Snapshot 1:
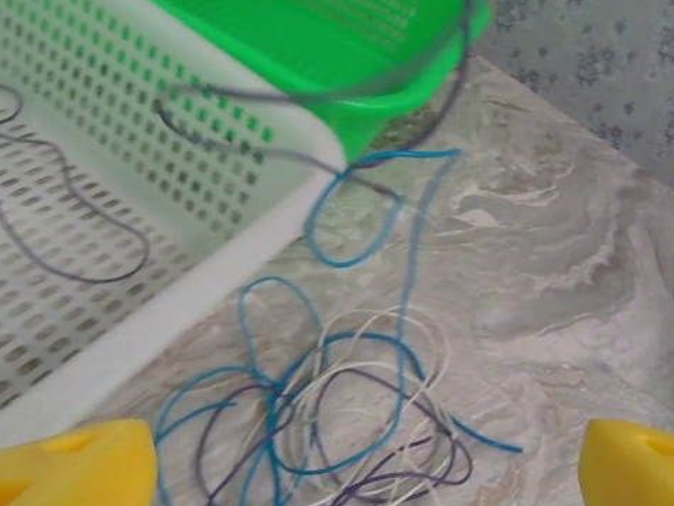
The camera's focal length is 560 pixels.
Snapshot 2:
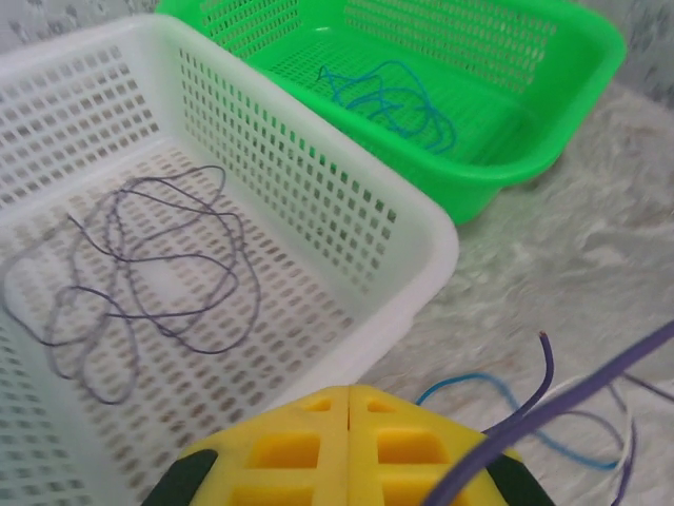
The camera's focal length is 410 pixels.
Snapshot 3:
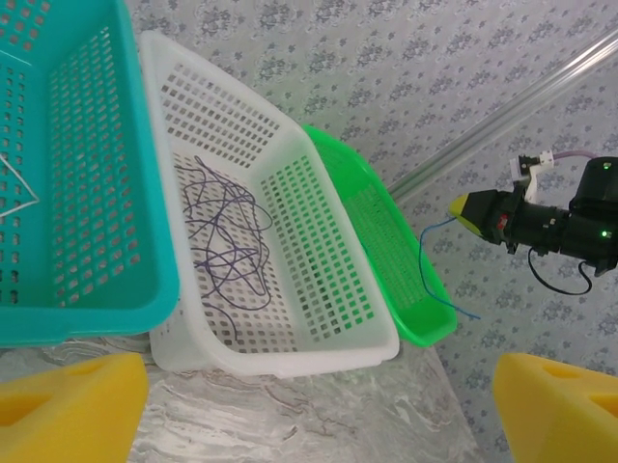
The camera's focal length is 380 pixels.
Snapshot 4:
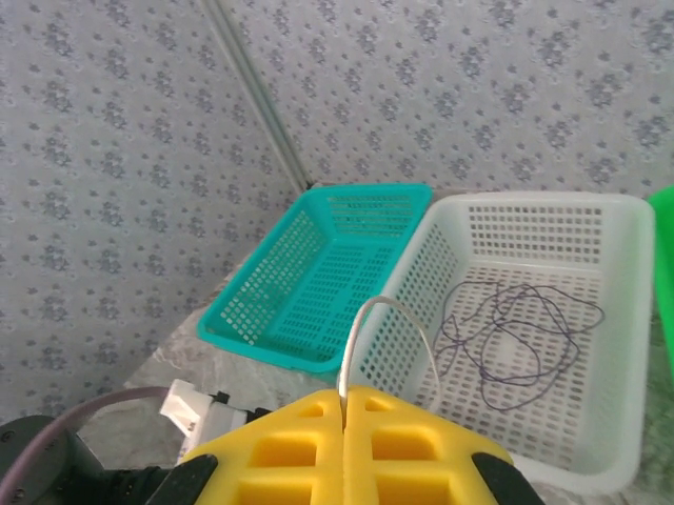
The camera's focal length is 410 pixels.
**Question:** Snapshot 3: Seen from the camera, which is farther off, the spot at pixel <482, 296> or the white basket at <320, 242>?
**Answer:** the spot at pixel <482, 296>

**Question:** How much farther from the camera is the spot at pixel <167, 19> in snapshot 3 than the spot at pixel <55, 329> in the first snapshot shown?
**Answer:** 24.8 cm

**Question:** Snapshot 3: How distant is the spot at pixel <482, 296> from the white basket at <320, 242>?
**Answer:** 49.1 cm

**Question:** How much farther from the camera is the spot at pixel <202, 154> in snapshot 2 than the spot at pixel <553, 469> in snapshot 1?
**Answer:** 7.9 cm

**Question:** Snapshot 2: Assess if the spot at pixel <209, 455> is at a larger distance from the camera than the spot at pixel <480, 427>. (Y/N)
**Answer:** N

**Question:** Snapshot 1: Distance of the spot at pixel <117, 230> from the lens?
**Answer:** 32.5 cm

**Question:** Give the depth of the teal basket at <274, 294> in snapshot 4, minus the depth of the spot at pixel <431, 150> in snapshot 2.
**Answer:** 29.8 cm

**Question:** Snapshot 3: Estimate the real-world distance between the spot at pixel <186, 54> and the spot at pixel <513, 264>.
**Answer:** 71.3 cm

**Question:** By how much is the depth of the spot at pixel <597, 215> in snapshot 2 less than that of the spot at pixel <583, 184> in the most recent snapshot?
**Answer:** 29.5 cm

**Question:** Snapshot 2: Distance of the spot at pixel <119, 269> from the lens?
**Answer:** 31.9 cm

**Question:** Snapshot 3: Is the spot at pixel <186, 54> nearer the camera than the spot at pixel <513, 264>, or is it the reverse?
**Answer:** the spot at pixel <186, 54>

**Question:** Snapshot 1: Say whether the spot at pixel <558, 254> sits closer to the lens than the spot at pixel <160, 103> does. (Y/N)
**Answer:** N

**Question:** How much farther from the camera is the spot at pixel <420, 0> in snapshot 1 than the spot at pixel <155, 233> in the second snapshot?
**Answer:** 15.1 cm

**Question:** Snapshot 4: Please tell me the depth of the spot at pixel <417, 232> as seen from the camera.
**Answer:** 56.7 cm

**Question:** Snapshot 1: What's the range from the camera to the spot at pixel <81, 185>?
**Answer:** 34.0 cm

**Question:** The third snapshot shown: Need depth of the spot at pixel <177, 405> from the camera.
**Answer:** 29.3 cm

